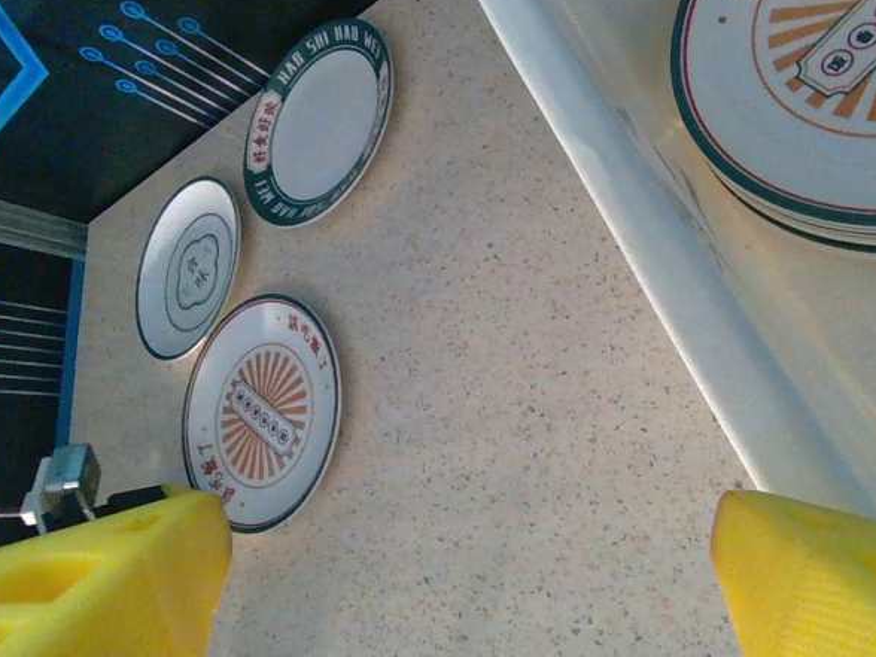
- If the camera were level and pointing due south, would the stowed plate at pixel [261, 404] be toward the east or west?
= east
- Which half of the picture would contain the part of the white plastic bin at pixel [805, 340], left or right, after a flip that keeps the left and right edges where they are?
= right
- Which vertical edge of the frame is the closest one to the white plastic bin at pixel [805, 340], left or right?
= right
